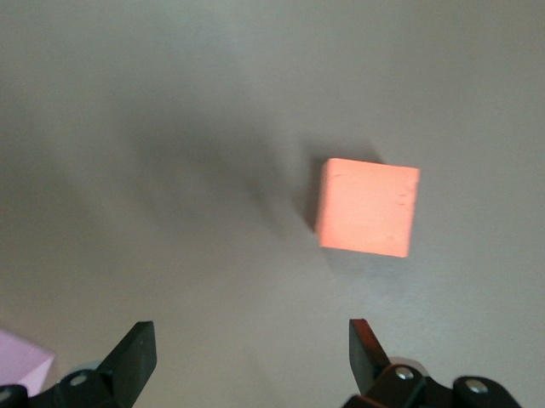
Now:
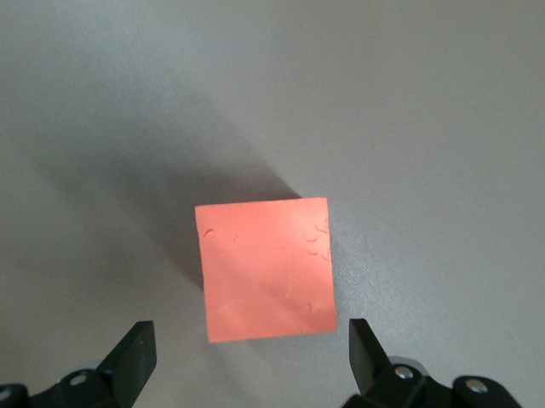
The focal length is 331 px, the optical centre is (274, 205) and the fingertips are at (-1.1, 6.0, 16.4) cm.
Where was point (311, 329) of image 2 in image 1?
[388, 252]
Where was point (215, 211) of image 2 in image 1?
[343, 163]
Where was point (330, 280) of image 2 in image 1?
[408, 223]
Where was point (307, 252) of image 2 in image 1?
[396, 202]
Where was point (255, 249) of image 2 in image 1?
[363, 193]
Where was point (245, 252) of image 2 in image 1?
[357, 194]
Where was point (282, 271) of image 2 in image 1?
[377, 211]
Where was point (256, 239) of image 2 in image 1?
[365, 186]
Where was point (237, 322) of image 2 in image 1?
[341, 236]
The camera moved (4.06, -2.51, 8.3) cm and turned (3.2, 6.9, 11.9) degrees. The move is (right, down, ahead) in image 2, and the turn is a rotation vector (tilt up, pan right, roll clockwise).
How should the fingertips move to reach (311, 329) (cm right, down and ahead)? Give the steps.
In image 1: (388, 252)
Lens distortion: small
Without the rotation = (388, 252) rotated by (-3.2, -6.9, -11.9) degrees = (355, 249)
Parallax in y = 249 − 329 = -80 px
Pixels from centre = 249 − 205 = 44 px
Depth = (focal length × move down − pixels from centre × move ahead) ÷ parallax = (331 × (-2.51) − 44 × 8.3) ÷ (-80) = (-830.81 − 365.2) ÷ (-80) = -1196.01 ÷ (-80) = 15.0 cm
Right of the camera = (x − centre x) × depth ÷ focal length = (311 − 274) × 15.0 ÷ 331 = 1.7 cm
Down from the camera = (y − centre y) × depth ÷ focal length = (329 − 205) × 15.0 ÷ 331 = 5.6 cm
From the fingertips = (right, down, depth) − fingertips = (1.7, 5.6, 15.0) − (-1.1, 6.0, 16.4) = (2.8, -0.4, -1.4) cm
Would closing now pinch that exact spot? maybe
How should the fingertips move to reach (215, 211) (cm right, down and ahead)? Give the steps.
In image 1: (343, 163)
Lens distortion: small
Without the rotation = (343, 163) rotated by (-3.2, -6.9, -11.9) degrees = (294, 173)
Parallax in x = 294 − 215 = 79 px
Pixels from centre = 294 − 274 = 20 px
Depth = (focal length × move right − pixels from centre × move ahead) ÷ parallax = (331 × 4.06 − 20 × 8.3) ÷ 79 = (1343.86 − 166) ÷ 79 = 1177.86 ÷ 79 = 14.9 cm
Right of the camera = (x − centre x) × depth ÷ focal length = (215 − 274) × 14.9 ÷ 331 = -2.7 cm
Down from the camera = (y − centre y) × depth ÷ focal length = (211 − 205) × 14.9 ÷ 331 = 0.3 cm
From the fingertips = (right, down, depth) − fingertips = (-2.7, 0.3, 14.9) − (-1.1, 6.0, 16.4) = (-1.6, -5.7, -1.5) cm
Would closing now pinch that exact spot? no
